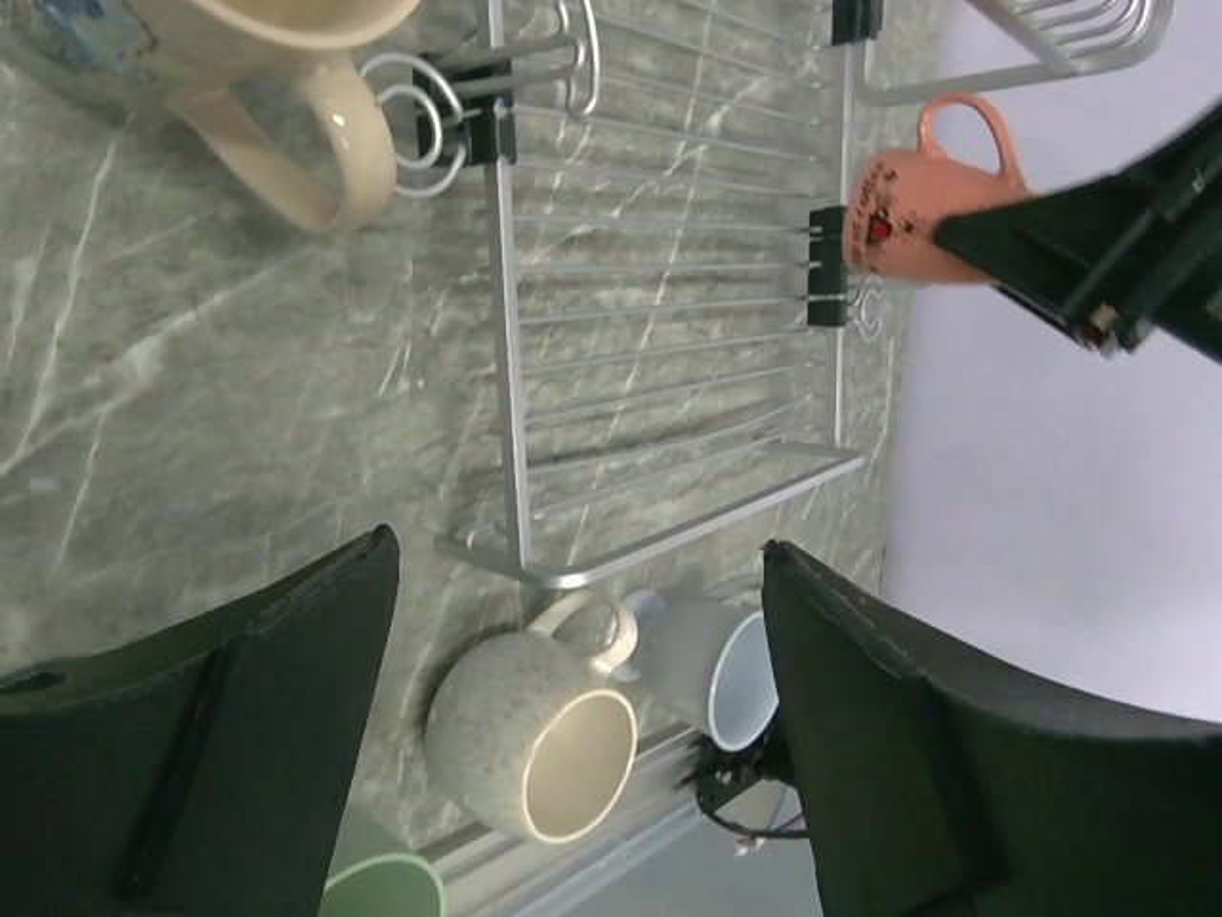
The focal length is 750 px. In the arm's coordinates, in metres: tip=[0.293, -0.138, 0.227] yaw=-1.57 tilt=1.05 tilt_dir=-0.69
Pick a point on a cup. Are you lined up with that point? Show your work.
Cup: pixel (527, 734)
Where the gripper would land, going straight down: (195, 450)
Gap right in the image: about 0.107 m
Gap up in the image: about -0.133 m
Image right, in the arm's axes = (cos(yaw), sin(yaw)) = (cos(-1.57), sin(-1.57)) = (0.001, -1.000)
Image up, in the arm's axes = (-sin(yaw), cos(yaw)) = (1.000, 0.001)
Move = gap right * image right + gap up * image up = 0.107 * (0.001, -1.000) + (-0.133) * (1.000, 0.001) = (-0.133, -0.107) m
Target = tip + move = (0.293, -0.138) + (-0.133, -0.107) = (0.160, -0.245) m
Distance to move = sqrt((-0.133)^2 + (-0.107)^2) = 0.171 m
Lined up (within 0.02 m)? 0.171 >= 0.02, so no
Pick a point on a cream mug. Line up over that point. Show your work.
Cream mug: pixel (172, 56)
Where the gripper would land, going straight down: (195, 450)
Gap right in the image: about -0.030 m
Gap up in the image: about 0.114 m
Image right, in the arm's axes = (cos(yaw), sin(yaw)) = (cos(-1.57), sin(-1.57)) = (0.001, -1.000)
Image up, in the arm's axes = (-sin(yaw), cos(yaw)) = (1.000, 0.001)
Move = gap right * image right + gap up * image up = -0.030 * (0.001, -1.000) + 0.114 * (1.000, 0.001) = (0.114, 0.030) m
Target = tip + move = (0.293, -0.138) + (0.114, 0.030) = (0.407, -0.108) m
Distance to move = sqrt(0.114^2 + 0.030^2) = 0.118 m
Already lined up (within 0.02 m)? 0.118 >= 0.02, so no
